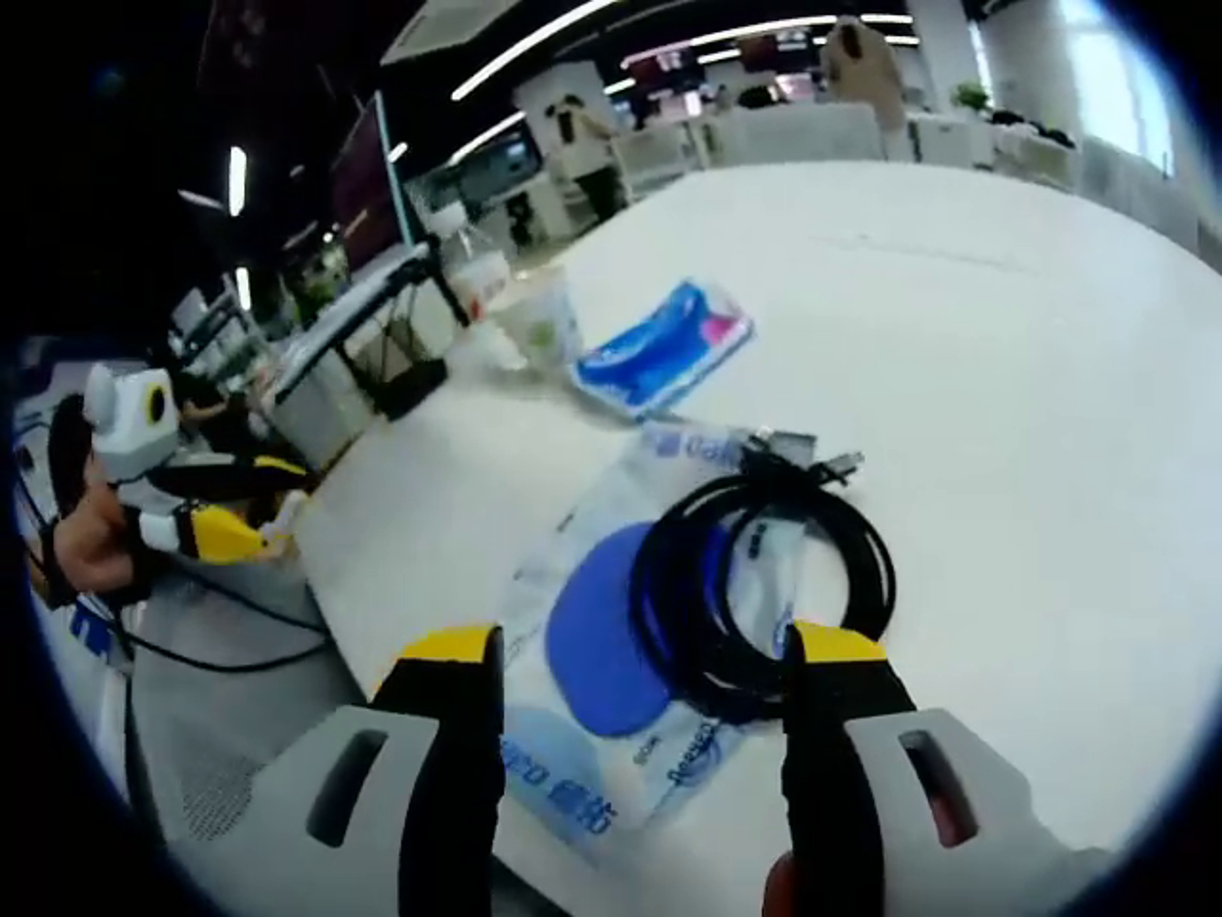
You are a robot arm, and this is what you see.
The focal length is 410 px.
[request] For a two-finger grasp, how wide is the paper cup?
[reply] Looks like 2.3 in.
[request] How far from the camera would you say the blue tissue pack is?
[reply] About 11.4 in.
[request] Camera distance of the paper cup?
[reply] Maybe 11.9 in.
